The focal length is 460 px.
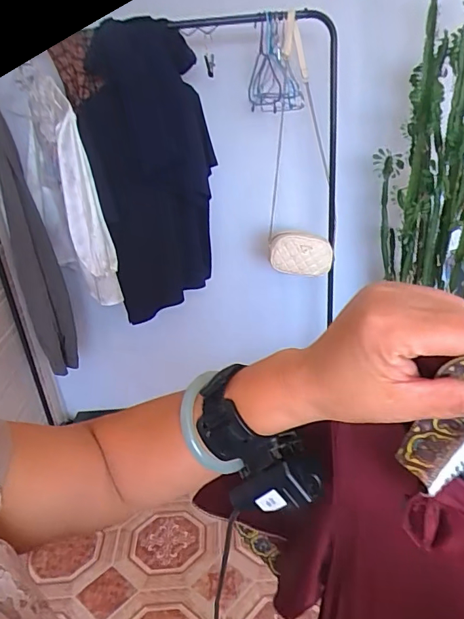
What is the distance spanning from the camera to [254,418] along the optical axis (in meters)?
0.280

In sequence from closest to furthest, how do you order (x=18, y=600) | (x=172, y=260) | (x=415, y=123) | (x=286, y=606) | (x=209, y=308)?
(x=18, y=600) < (x=286, y=606) < (x=415, y=123) < (x=172, y=260) < (x=209, y=308)

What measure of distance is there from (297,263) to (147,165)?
1.755 feet

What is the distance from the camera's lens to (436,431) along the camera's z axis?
22.9 cm

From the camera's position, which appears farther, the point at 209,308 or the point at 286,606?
the point at 209,308

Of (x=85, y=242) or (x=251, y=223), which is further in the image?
(x=251, y=223)

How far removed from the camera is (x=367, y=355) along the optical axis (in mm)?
222

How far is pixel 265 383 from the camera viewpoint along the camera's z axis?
0.917 feet

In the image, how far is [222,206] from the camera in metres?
1.565

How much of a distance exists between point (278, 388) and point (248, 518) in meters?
0.193

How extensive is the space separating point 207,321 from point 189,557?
79.4 cm

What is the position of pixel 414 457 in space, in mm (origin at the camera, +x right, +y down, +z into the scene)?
(89, 72, 222)

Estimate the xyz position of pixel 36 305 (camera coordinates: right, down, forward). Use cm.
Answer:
(-63.3, -1.2, 148.2)

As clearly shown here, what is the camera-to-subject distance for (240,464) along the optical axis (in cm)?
31.9

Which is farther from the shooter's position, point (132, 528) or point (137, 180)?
point (132, 528)

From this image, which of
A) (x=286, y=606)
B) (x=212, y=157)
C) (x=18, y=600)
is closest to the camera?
(x=18, y=600)

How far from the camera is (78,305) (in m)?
1.796

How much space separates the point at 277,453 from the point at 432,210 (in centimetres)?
110.9

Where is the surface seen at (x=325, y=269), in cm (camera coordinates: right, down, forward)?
(28.1, -11.9, 137.8)

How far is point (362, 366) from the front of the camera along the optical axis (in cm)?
22.6

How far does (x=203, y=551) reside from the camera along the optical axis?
56.95 inches

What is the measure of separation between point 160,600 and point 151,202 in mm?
1194

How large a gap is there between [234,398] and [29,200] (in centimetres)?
128.3
